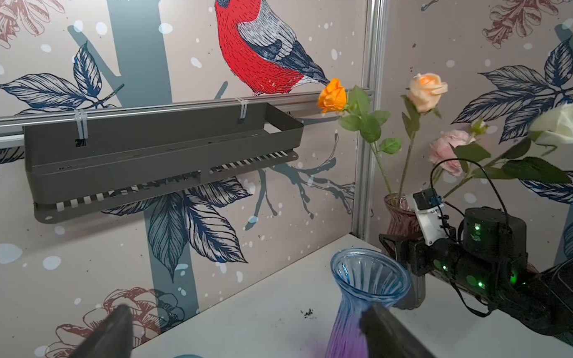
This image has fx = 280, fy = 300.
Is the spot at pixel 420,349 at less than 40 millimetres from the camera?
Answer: no
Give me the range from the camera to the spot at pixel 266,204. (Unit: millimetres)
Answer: Its depth is about 715 millimetres.
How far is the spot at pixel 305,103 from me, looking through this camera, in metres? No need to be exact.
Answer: Estimated at 0.68 metres.
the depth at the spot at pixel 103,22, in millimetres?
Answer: I'd say 388 millimetres.
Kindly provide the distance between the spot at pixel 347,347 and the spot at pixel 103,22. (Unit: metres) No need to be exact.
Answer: Just about 0.58 metres.
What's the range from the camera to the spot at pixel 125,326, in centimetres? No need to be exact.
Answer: 9 centimetres or so.
